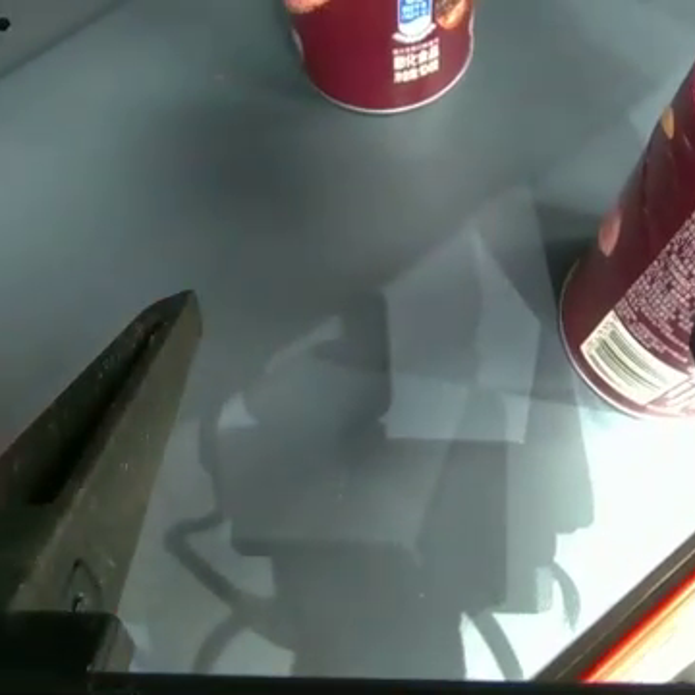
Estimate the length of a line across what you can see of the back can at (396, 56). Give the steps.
Real size ≈ 6.1 cm
Edges: (302, 56), (470, 56)
Size in pixels = 470 − 302 = 168 px
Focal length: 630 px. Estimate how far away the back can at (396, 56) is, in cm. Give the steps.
Distance from the camera = focal length × real size ÷ size in pixels = 630 × 6.1 ÷ 168 = 22.9 cm
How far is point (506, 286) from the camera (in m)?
0.214
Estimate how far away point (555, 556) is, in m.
0.190
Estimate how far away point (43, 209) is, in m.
0.232
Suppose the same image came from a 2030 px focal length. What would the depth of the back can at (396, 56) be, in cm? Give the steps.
Distance from the camera = focal length × real size ÷ size in pixels = 2030 × 6.1 ÷ 168 = 73.7 cm
